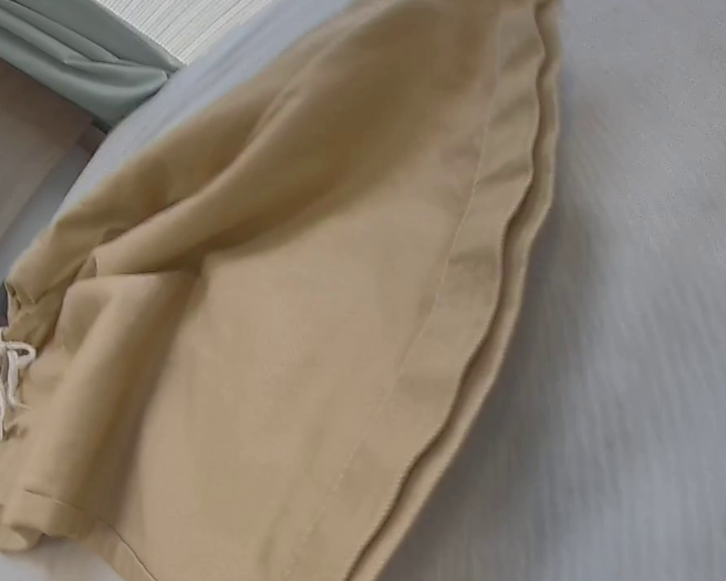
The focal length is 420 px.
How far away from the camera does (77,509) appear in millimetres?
119

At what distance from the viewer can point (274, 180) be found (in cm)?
16.6

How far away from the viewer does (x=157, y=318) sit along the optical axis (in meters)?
0.169

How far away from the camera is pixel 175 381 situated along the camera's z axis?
14.8 centimetres

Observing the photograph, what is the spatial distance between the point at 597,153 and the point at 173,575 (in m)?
0.171

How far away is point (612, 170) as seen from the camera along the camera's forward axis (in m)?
0.110

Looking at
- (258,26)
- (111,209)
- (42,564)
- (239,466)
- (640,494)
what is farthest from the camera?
(258,26)

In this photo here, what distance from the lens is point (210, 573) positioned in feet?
0.300

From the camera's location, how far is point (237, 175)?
16.7 centimetres

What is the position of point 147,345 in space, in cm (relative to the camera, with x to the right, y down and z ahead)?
(-9.0, 2.0, 16.3)

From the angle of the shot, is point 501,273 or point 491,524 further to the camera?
point 501,273

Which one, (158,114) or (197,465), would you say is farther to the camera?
(158,114)

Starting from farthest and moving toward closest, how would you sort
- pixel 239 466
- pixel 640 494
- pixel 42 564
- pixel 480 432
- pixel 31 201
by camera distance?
pixel 31 201 > pixel 42 564 > pixel 239 466 > pixel 480 432 > pixel 640 494

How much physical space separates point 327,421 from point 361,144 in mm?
104

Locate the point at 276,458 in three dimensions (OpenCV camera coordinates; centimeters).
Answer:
(-2.2, 4.5, 10.7)

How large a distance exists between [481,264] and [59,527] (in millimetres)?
166

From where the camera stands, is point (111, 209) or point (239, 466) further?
point (111, 209)

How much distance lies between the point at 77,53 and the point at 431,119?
1291mm

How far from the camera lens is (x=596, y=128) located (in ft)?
0.401

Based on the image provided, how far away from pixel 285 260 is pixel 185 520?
0.098 meters

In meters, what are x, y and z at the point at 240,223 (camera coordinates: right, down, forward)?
(-0.051, -0.030, 0.178)

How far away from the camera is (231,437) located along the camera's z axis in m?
0.119

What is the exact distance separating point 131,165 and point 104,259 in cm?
5.4
